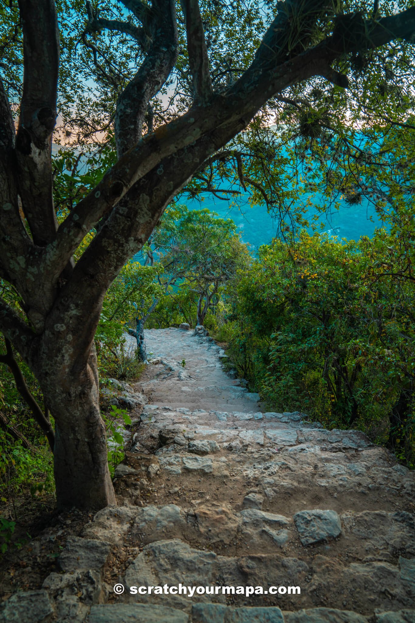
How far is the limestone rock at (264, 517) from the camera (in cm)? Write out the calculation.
Edges: (241, 516), (289, 519)
Physical size ≈ 37.8 cm
Size in the image = sqrt((289 - 241)^2 + (519 - 516)^2) = 48 px
Focal length ≈ 320 px
Depth = focal length * physical size / size in the image = 320 * 37.8 / 48 = 252.0 cm
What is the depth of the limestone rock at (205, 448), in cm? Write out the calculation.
Edges: (187, 448), (219, 448)
Physical size ≈ 36.3 cm
Size in the image = 219 - 187 = 32 px
Depth = focal length * physical size / size in the image = 320 * 36.3 / 32 = 363.0 cm
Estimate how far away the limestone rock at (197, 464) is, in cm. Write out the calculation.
Edges: (182, 461), (212, 466)
Physical size ≈ 30.5 cm
Size in the image = sqrt((212 - 182)^2 + (466 - 461)^2) = 30 px
Depth = focal length * physical size / size in the image = 320 * 30.5 / 30 = 325.3 cm
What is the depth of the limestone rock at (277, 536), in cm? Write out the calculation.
Edges: (265, 525), (285, 545)
Physical size ≈ 20.2 cm
Size in the image = sqrt((285 - 265)^2 + (545 - 525)^2) = 28 px
Depth = focal length * physical size / size in the image = 320 * 20.2 / 28 = 230.9 cm
